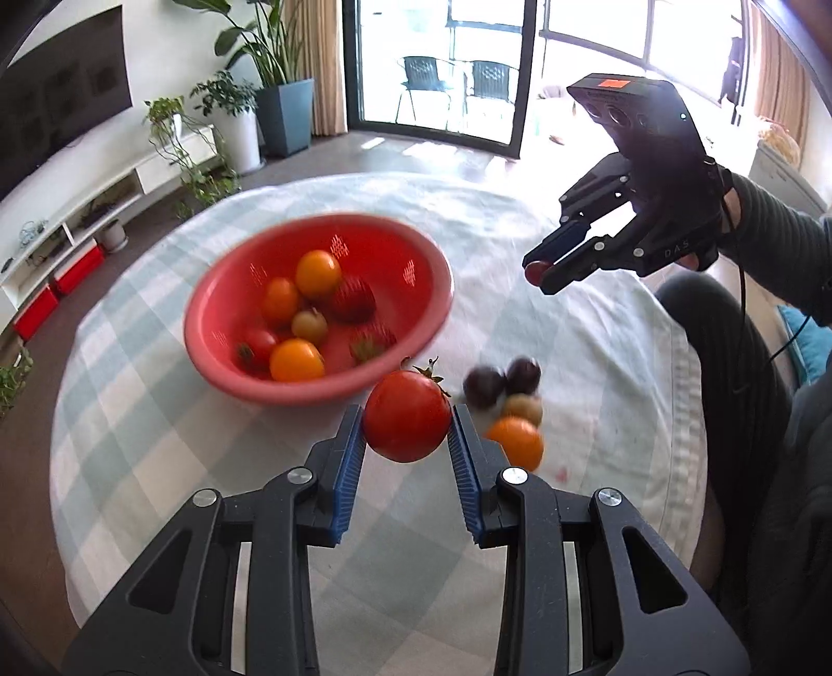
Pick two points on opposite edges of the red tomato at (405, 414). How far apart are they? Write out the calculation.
Physical span ~ 3.4 cm
Opposite edges: (393, 371), (419, 459)
Span in the image = sqrt((419 - 393)**2 + (459 - 371)**2) = 92 px
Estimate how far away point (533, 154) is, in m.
2.35
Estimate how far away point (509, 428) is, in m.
0.18
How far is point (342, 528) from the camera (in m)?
0.07
